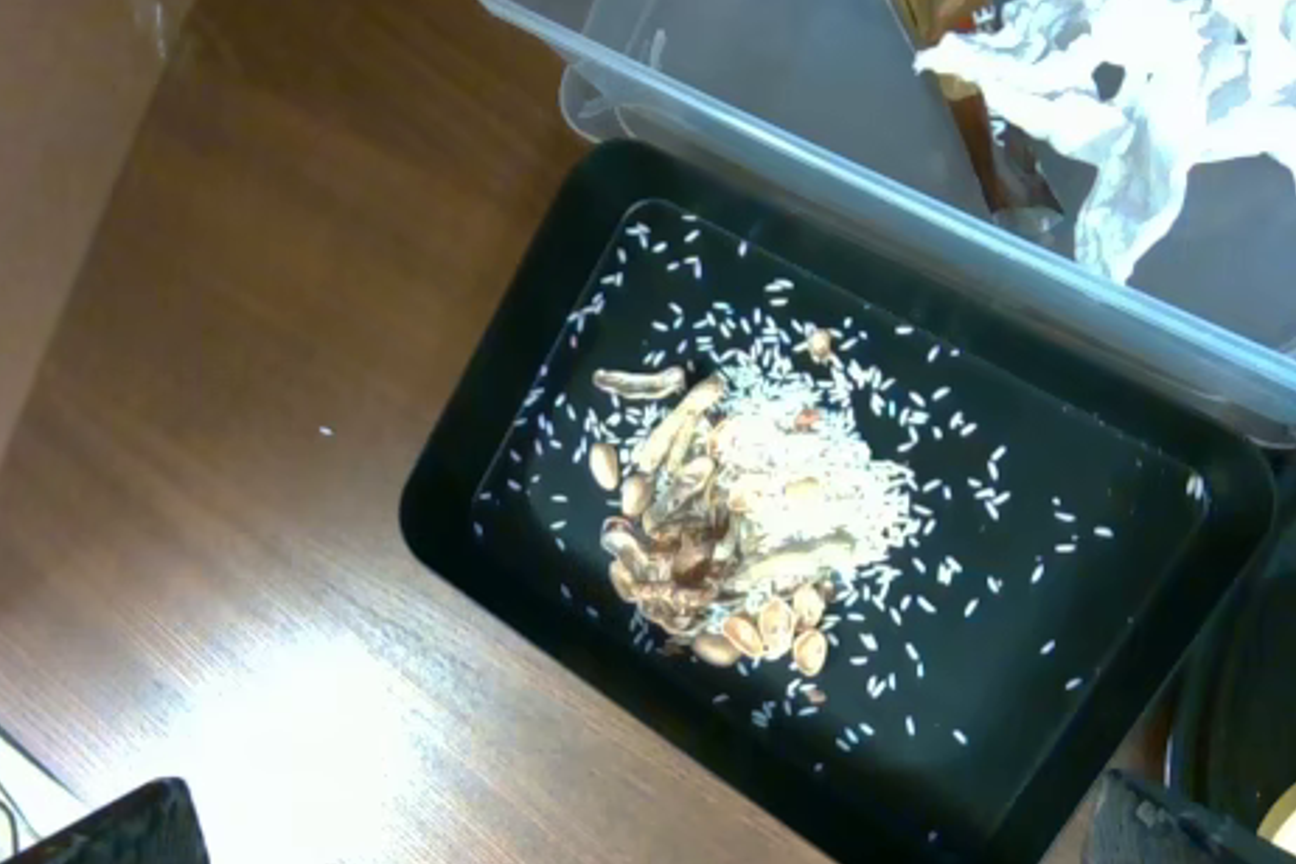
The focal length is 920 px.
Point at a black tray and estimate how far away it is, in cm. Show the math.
Position in the image: (935, 806)
Endpoints: (510, 293), (1138, 716)
Size in the image = √((1138 − 510)² + (716 − 293)²) = 757 px
True size ≈ 28.2 cm
Distance from the camera = focal length × true size ÷ size in the image = 920 × 28.2 ÷ 757 = 34.3 cm
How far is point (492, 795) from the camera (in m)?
0.405
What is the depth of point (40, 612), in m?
0.504
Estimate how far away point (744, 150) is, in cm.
30.0
